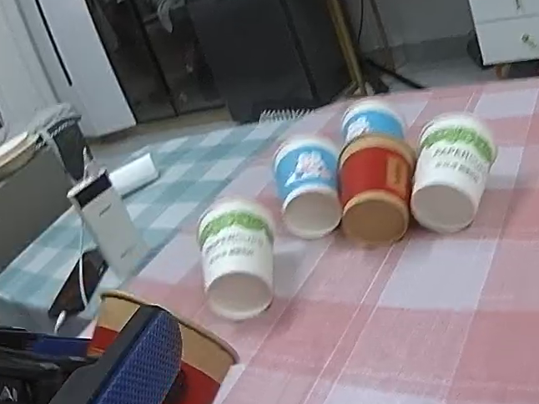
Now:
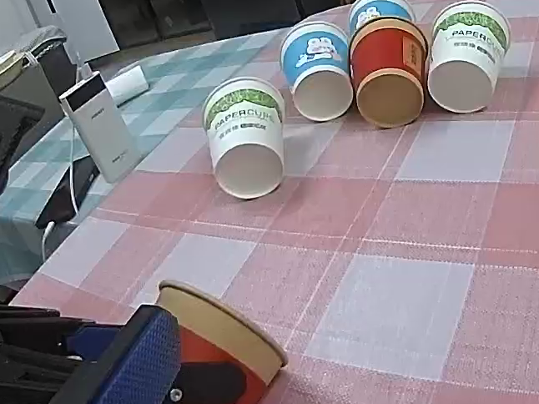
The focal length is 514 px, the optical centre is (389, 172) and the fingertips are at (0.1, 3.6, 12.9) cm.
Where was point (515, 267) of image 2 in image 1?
[483, 402]
